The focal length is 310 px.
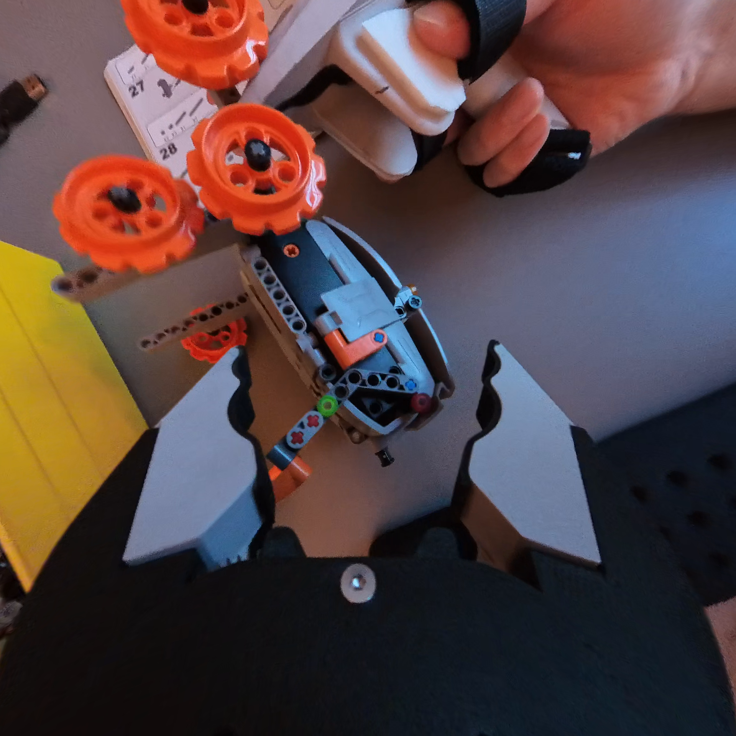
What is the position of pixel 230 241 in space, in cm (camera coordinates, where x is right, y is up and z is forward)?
(-5.7, 5.2, 12.7)

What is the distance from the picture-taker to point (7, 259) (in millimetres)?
193

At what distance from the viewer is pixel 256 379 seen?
21.6 centimetres

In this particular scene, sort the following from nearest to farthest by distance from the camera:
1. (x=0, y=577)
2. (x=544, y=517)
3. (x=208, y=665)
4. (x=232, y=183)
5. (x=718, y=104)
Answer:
(x=208, y=665) → (x=544, y=517) → (x=232, y=183) → (x=718, y=104) → (x=0, y=577)

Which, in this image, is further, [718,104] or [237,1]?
[718,104]

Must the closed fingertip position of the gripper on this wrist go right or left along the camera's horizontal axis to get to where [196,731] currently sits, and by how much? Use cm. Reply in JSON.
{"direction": "left", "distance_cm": 2.0}

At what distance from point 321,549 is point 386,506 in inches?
2.20

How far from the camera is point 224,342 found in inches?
7.94

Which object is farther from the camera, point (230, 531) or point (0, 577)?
point (0, 577)

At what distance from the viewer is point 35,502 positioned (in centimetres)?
14.0

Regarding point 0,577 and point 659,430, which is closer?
point 659,430

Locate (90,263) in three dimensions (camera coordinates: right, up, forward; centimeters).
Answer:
(-20.7, 7.7, 23.0)

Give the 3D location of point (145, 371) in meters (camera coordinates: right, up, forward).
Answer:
(-0.164, -0.003, 0.227)

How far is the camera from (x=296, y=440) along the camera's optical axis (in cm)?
11.5

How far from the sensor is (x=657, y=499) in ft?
0.543

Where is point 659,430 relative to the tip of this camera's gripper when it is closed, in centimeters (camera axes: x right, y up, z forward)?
(16.0, -4.9, 1.6)

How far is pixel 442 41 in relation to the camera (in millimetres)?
106

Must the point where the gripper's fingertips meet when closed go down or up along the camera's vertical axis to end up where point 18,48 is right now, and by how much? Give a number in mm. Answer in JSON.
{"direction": "up", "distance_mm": 221}

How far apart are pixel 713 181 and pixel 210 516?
0.935 feet

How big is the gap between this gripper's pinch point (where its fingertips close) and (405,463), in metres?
0.096

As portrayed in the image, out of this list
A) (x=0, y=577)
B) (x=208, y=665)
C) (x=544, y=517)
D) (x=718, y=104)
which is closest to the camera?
(x=208, y=665)

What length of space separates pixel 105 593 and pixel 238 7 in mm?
153

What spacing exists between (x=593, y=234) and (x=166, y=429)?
0.766 ft

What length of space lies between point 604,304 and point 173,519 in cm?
22.8

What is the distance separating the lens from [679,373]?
18.0cm

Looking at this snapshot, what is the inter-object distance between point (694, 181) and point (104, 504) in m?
0.296

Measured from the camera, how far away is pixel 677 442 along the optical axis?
16.4 centimetres
